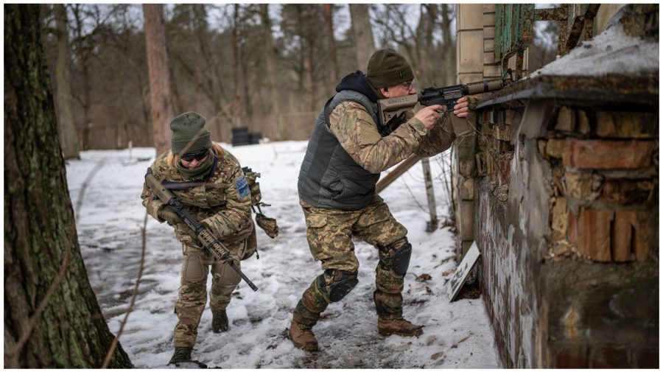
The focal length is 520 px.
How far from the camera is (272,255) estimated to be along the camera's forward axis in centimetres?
562

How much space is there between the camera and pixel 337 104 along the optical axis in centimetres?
312

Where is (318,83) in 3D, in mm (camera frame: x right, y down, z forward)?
(-808, -6422, 32406)

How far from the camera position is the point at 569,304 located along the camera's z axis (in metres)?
1.90

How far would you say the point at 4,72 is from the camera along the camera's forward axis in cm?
212

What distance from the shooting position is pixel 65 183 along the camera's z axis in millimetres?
2461

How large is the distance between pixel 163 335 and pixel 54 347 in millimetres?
1556

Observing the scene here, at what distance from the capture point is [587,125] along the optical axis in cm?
176

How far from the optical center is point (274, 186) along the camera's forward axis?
9.98 metres

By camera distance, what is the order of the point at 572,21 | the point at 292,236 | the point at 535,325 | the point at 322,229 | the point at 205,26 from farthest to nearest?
the point at 205,26
the point at 292,236
the point at 322,229
the point at 572,21
the point at 535,325

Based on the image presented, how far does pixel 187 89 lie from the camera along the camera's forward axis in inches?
1385

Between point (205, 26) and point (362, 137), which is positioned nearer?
point (362, 137)

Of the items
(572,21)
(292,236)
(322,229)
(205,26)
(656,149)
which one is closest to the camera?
(656,149)

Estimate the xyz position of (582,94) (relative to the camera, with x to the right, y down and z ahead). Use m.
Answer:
(0.78, -0.29, 1.61)

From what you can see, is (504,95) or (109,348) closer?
(504,95)

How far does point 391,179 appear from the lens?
17.9ft

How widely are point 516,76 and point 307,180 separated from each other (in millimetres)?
1603

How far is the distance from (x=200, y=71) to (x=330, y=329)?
2368cm

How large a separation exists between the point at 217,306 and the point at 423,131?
6.44ft

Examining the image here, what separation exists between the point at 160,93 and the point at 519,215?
38.1 feet

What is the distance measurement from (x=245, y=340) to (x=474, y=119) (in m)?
2.25

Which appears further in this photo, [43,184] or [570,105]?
[43,184]

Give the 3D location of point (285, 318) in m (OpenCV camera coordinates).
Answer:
(-0.36, 1.03, 4.01)
